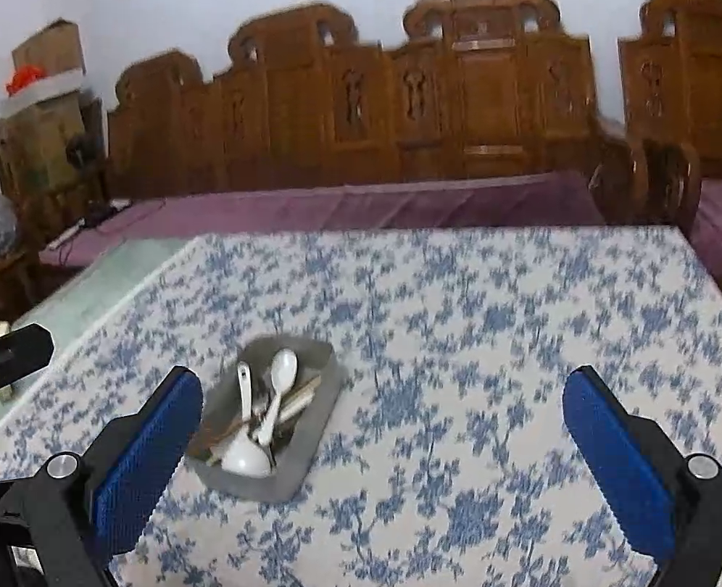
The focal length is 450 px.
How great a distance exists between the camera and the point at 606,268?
2.149 ft

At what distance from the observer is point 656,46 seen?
1.04 metres

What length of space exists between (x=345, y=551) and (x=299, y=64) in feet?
5.10

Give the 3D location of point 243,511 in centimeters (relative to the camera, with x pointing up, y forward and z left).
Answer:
(-22.5, 40.9, 12.1)

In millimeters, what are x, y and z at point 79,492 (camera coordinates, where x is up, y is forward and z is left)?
(-41, 69, 56)

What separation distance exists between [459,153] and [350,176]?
394mm

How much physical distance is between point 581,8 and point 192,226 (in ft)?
4.98

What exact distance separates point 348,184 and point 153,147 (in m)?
0.97

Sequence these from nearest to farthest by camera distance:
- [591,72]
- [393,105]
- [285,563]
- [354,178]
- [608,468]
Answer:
[608,468] < [285,563] < [591,72] < [393,105] < [354,178]

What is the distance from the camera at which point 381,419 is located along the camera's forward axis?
493mm

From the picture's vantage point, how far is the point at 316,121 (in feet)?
4.98

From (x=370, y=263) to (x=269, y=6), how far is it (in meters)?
1.24

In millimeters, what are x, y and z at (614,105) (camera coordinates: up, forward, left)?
(619, 1234, -856)

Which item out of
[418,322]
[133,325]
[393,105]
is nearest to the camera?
[418,322]

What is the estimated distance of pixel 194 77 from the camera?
5.330 ft

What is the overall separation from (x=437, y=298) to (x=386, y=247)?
20.5 centimetres

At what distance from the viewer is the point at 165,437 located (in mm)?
98

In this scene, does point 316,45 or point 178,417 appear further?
point 316,45

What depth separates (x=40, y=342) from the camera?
15.3cm

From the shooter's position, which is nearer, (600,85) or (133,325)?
(133,325)

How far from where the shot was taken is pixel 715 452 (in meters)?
0.34

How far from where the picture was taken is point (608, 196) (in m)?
1.01

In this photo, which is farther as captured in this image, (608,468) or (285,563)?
(285,563)
